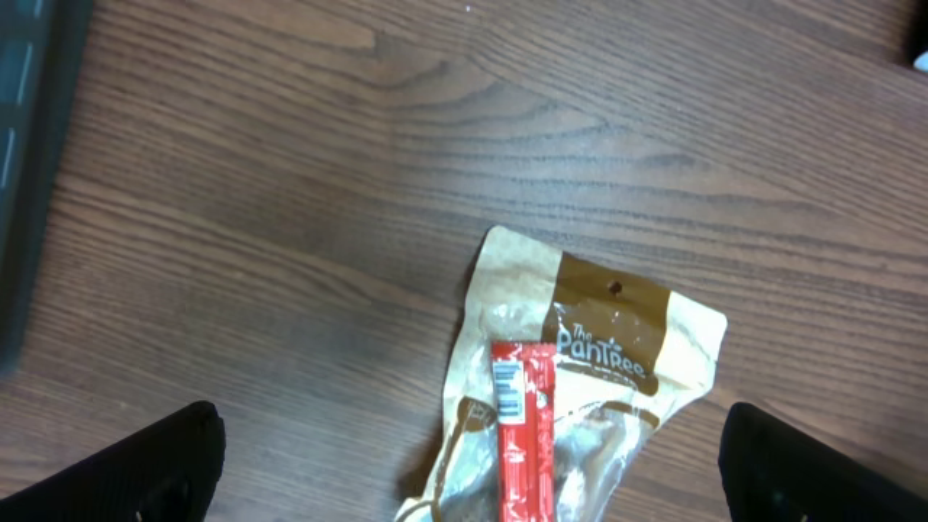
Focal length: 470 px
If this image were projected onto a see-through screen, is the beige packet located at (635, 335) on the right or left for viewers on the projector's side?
Right
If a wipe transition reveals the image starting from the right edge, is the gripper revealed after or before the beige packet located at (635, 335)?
After
